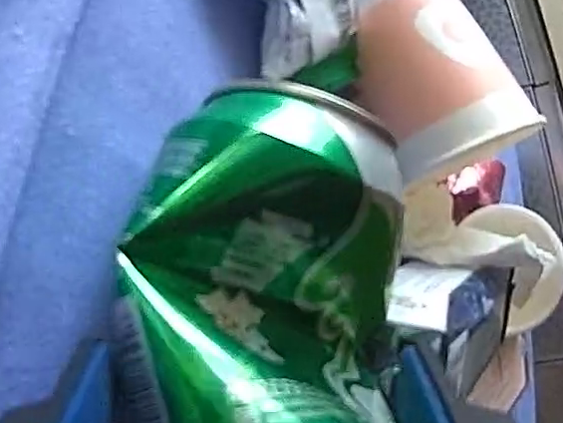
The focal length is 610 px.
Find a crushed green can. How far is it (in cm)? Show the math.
Location: (257, 252)
Opposite edges: (114, 319), (385, 309)
Span in pixels = sqrt((385 - 114)^2 + (319 - 309)^2) = 271 px
Real span: about 6.0 cm
Depth = focal length * real span / span in pixels = 610 * 6.0 / 271 = 13.5 cm
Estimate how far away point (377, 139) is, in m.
0.136
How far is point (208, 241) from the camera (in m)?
0.126
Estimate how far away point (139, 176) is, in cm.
15.3
